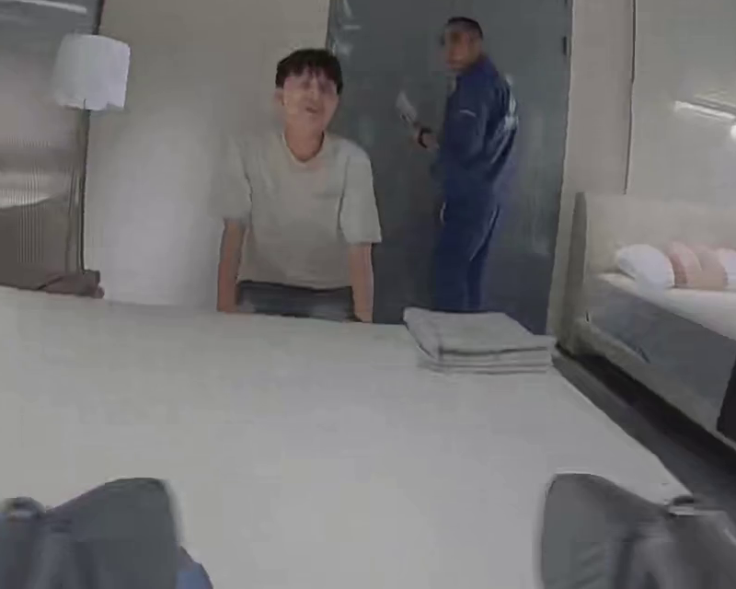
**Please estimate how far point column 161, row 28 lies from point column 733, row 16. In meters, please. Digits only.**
3.74

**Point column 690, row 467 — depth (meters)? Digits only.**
1.57

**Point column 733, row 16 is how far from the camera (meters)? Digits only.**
2.67

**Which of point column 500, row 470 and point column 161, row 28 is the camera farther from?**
point column 161, row 28

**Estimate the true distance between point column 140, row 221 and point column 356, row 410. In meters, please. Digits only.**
2.34

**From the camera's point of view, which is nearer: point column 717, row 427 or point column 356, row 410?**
point column 356, row 410

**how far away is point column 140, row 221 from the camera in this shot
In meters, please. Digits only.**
2.73

